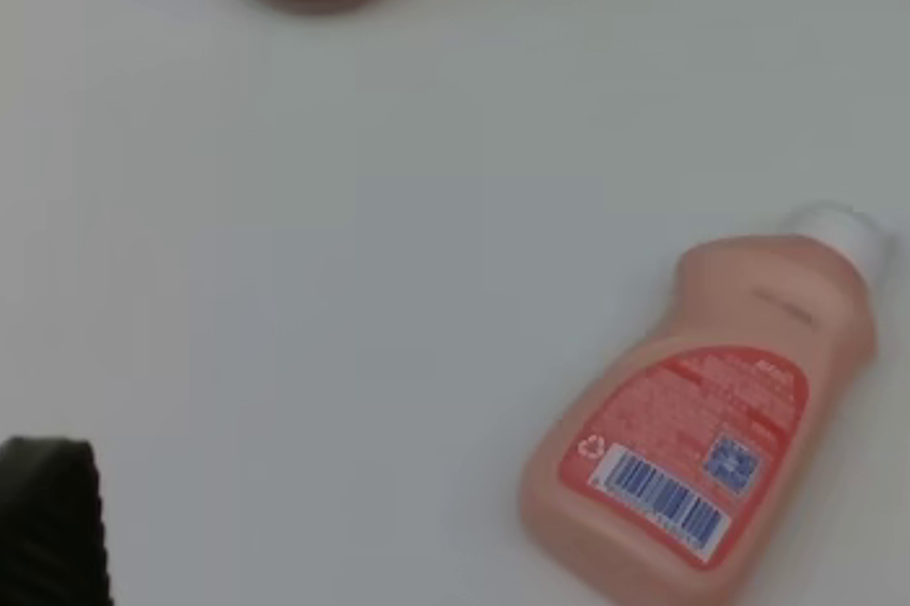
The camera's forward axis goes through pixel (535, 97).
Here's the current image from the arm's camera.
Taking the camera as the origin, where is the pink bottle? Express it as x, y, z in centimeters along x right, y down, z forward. [2.8, 8.8, 35.4]
